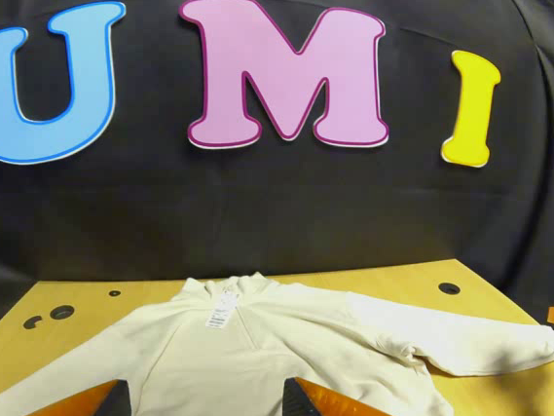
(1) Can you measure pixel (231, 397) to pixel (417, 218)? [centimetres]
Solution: The 3D distance between pixel (231, 397) and pixel (417, 218) comes to 55.5 centimeters.
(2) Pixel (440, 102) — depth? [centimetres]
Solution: Pixel (440, 102) lies at roughly 53.6 centimeters from the camera.
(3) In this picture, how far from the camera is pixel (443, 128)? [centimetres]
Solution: The picture puts pixel (443, 128) at a depth of 56.3 centimeters.
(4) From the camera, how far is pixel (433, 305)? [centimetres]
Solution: From the viewpoint of this photo, pixel (433, 305) is 55.5 centimeters away.
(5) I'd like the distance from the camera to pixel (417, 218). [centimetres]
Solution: From the lens, pixel (417, 218) is about 65.8 centimeters away.
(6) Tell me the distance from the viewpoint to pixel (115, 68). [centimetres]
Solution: The z-distance from the camera to pixel (115, 68) is 39.9 centimeters.
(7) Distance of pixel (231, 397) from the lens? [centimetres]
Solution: As far as I can tell, pixel (231, 397) is 32.1 centimeters from the camera.
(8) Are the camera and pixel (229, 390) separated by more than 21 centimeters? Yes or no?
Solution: Yes
